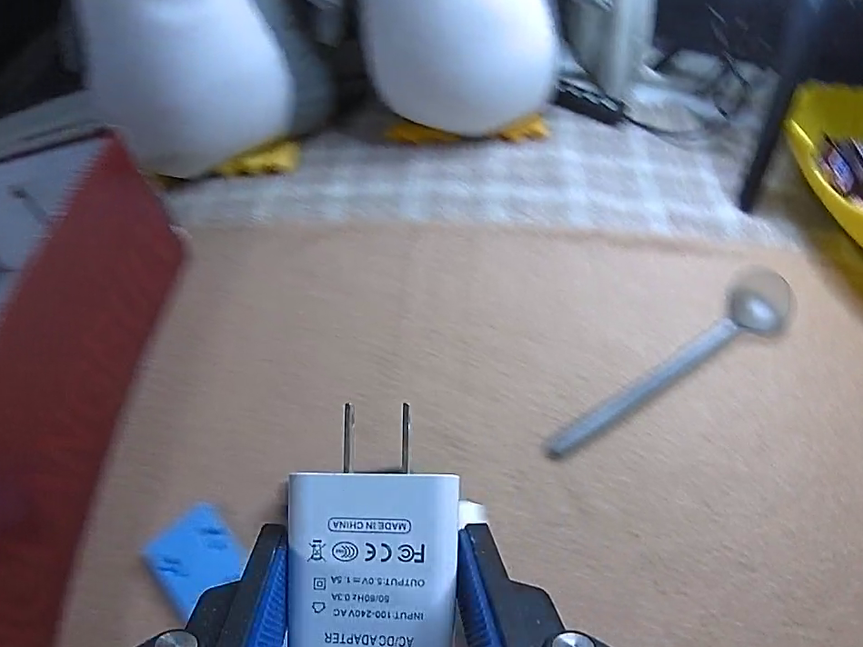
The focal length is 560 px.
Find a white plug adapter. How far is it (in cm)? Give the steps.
Location: (372, 541)
Edge pixels: (289, 550), (456, 552)
Apparent span = √((456 − 289)² + (552 − 550)²) = 167 px
Physical span ≈ 3.2 cm
Depth = focal length × physical span ÷ apparent span = 560 × 3.2 ÷ 167 = 10.7 cm
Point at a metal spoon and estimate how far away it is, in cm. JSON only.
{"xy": [757, 307], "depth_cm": 24.3}
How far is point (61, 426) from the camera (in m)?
0.228
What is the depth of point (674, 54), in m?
0.324
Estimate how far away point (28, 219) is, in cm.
30.7
